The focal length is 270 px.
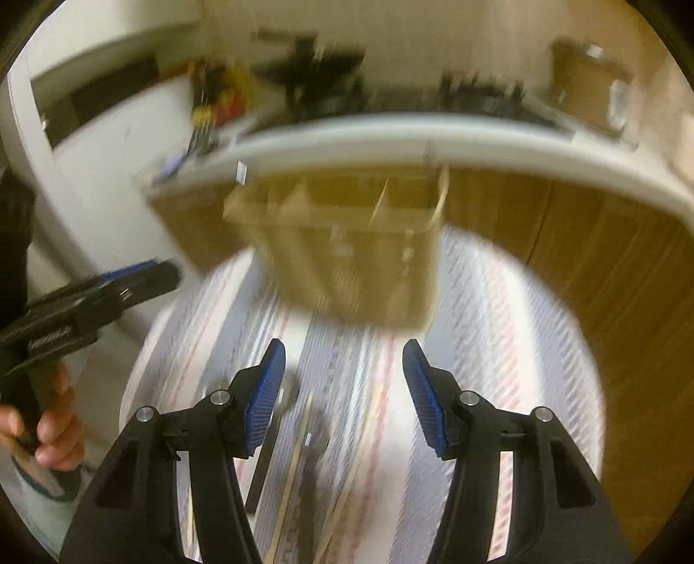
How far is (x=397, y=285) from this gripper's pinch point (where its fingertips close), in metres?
0.103

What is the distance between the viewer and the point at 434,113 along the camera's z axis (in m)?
0.402

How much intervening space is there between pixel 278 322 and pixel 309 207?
14.0 cm

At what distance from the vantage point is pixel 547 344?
0.712 feet

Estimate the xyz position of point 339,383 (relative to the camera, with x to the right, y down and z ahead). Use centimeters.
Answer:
(-0.7, 9.9, 25.0)

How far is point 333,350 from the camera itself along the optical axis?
10.81 inches

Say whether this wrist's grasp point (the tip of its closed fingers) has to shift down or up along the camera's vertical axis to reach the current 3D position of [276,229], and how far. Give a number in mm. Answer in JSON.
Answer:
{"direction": "up", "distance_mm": 80}

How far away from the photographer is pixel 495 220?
1.484 feet

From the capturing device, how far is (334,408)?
23.5cm

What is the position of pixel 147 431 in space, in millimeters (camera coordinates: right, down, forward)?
(-57, 43, 51)

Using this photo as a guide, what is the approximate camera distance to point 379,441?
20.6 centimetres

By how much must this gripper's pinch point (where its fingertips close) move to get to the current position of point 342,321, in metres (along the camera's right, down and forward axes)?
(-0.005, 0.007, 0.165)

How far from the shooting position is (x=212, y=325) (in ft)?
1.091

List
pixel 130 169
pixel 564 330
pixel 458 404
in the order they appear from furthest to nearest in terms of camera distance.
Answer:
pixel 130 169 > pixel 564 330 > pixel 458 404

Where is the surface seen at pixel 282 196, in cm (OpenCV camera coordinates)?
(-6.8, -9.2, 27.0)

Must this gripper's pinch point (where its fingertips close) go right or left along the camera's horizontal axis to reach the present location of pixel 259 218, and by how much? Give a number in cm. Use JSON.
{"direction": "left", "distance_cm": 7.2}

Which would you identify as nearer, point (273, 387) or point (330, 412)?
point (273, 387)

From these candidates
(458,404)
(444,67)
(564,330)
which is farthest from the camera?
(444,67)

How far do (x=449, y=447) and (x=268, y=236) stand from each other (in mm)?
211

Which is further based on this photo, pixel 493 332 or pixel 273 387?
pixel 493 332

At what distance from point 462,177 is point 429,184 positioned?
0.267 m

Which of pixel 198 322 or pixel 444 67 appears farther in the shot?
pixel 444 67

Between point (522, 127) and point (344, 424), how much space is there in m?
0.533

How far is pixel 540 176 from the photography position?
34.5cm

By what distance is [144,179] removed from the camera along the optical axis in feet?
1.836

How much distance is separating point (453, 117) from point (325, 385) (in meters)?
0.469

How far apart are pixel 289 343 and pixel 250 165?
0.363m
